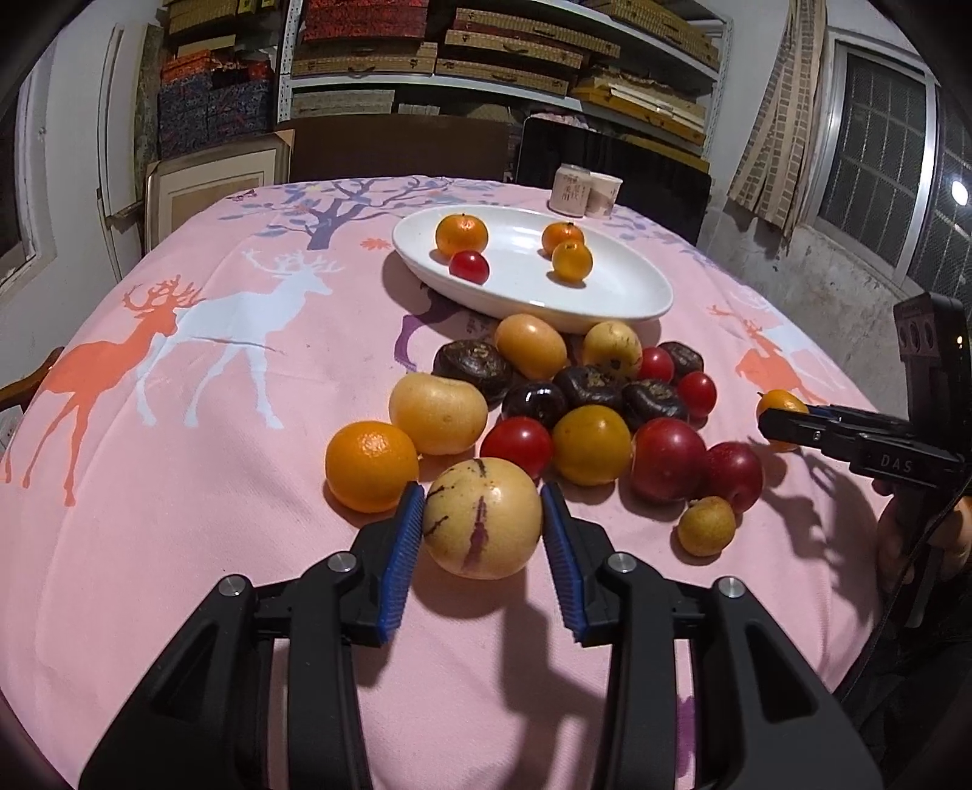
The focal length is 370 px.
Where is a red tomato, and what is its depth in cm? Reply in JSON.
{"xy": [517, 440], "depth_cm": 15.4}
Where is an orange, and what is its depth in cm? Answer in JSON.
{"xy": [369, 459], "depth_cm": 13.0}
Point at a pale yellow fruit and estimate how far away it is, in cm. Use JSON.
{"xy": [484, 514], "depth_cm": 10.2}
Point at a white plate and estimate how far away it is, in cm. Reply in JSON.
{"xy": [626, 289], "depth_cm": 34.4}
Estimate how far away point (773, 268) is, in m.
1.21
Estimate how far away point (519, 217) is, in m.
0.41
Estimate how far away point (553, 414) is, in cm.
17.7
